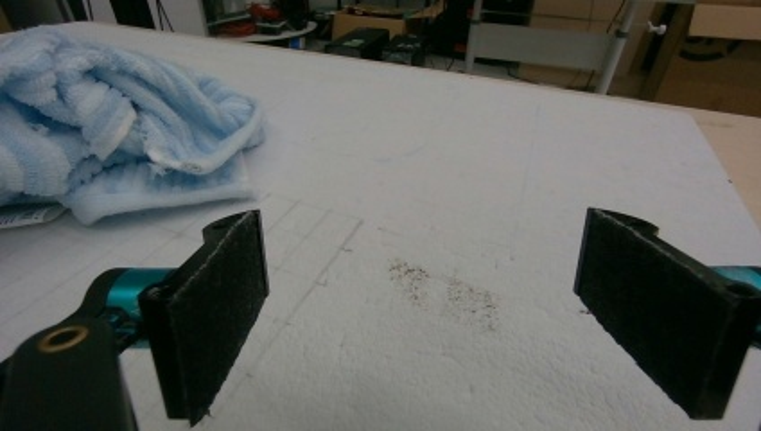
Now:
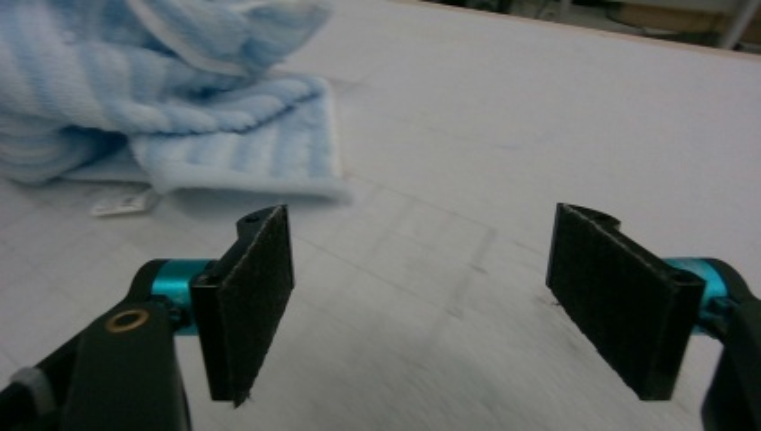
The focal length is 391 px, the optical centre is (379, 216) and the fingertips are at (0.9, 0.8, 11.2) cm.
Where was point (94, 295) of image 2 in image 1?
out of view
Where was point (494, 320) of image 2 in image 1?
[354, 285]
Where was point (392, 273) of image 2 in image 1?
[271, 258]
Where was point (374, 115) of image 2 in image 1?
[273, 140]
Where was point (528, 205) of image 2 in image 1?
[392, 201]
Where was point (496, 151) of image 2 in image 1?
[372, 164]
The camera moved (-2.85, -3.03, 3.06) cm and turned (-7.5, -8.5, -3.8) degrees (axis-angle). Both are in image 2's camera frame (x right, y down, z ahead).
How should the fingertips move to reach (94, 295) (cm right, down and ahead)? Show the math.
In image 1: out of view, so can't triangulate
Depth by eye ~ 15.1 cm
Right of the camera = (x - centre x) * depth / focal length = (94 - 379) * 15.1 / 391 = -11.0 cm
Down from the camera = (y - centre y) * depth / focal length = (295 - 216) * 15.1 / 391 = 3.1 cm
From the fingertips = (right, down, depth) - fingertips = (-11.0, 3.1, 15.1) - (0.9, 0.8, 11.2) = (-11.9, 2.3, 3.9) cm
Would the fingertips close on that exact spot? no
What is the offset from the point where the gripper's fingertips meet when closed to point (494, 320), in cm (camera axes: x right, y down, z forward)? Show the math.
In image 1: (354, 285)
Lens distortion: small
Corrected for the turn = (354, 285) rotated by (7.5, 8.5, 3.8) degrees = (409, 233)
Shift in y = 233 - 320 = -87 px
Pixels from centre = 233 - 216 = 17 px
Depth = (focal length * move down - pixels from centre * move ahead) / shift = (391 * (-3.03) - 17 * 3.06) / (-87) = (-1184.73 - 52.02) / (-87) = -1236.75 / (-87) = 14.2 cm
Right of the camera = (x - centre x) * depth / focal length = (494 - 379) * 14.2 / 391 = 4.2 cm
Down from the camera = (y - centre y) * depth / focal length = (320 - 216) * 14.2 / 391 = 3.8 cm
From the fingertips = (right, down, depth) - fingertips = (4.2, 3.8, 14.2) - (0.9, 0.8, 11.2) = (3.3, 3.0, 3.0) cm
Would the fingertips close on that exact spot? no
